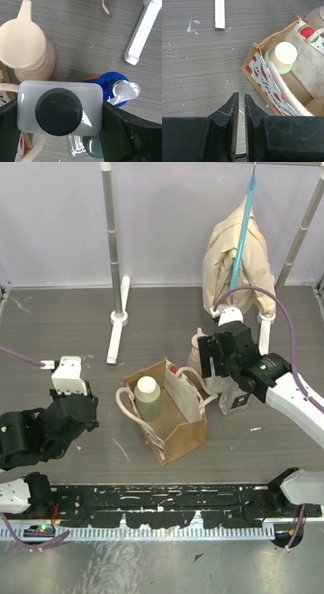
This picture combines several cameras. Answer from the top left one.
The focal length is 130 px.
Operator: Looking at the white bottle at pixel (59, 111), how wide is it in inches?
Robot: 1.7 in
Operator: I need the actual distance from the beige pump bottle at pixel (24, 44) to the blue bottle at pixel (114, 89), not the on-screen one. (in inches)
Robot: 4.4 in
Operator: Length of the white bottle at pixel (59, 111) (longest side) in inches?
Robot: 2.9 in
